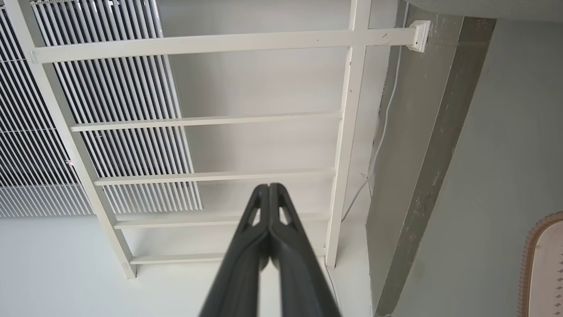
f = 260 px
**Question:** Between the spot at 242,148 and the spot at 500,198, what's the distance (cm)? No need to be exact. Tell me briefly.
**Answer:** Just about 81 cm.

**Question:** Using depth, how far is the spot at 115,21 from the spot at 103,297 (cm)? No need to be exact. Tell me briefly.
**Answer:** Close to 105 cm.

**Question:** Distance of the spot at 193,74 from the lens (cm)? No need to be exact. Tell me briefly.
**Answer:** Roughly 92 cm from the viewpoint.

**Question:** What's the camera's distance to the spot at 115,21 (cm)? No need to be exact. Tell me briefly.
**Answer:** Roughly 68 cm from the viewpoint.

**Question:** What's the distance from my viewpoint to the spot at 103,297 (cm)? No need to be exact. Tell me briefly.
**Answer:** 100 cm from the camera.

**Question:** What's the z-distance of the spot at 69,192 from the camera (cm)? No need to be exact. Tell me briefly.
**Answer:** Roughly 104 cm from the viewpoint.

